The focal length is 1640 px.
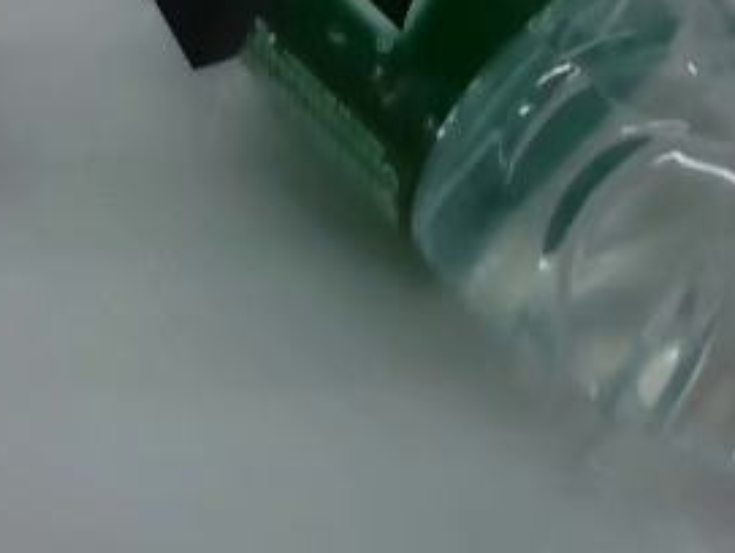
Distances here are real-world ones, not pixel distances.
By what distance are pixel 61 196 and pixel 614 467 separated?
0.101 meters

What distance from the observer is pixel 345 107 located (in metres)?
0.241

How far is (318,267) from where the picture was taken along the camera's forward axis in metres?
0.270

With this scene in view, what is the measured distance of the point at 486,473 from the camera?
0.819ft

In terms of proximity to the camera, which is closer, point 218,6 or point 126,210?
point 218,6

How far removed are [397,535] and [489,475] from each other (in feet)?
0.058

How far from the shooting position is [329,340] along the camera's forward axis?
0.859 ft

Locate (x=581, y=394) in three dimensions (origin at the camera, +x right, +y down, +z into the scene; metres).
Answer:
(0.034, 0.019, 0.259)

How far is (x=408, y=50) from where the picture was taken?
9.09 inches

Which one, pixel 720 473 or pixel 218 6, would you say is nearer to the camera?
pixel 218 6

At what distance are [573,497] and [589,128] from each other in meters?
0.060

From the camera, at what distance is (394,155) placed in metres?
0.236

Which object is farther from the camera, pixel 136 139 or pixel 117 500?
pixel 136 139

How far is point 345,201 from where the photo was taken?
27.8cm

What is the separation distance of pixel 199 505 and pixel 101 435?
0.062 feet

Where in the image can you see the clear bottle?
[627, 166]

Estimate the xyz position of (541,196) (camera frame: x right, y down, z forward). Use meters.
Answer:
(0.024, -0.011, 0.223)

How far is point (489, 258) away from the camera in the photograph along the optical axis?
23.1 cm
